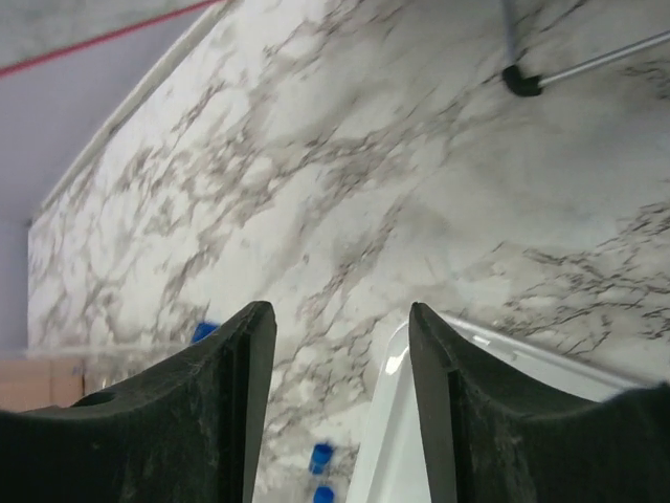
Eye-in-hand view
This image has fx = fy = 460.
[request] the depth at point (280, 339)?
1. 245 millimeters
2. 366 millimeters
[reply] 2.
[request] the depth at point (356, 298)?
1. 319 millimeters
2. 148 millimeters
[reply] 1.
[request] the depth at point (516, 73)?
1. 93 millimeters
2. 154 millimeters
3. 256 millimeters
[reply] 3.
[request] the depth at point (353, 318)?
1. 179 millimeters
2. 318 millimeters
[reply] 2.
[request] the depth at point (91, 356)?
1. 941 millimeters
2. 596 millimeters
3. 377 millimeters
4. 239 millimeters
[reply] 2.
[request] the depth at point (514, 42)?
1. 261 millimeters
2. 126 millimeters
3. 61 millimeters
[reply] 1.
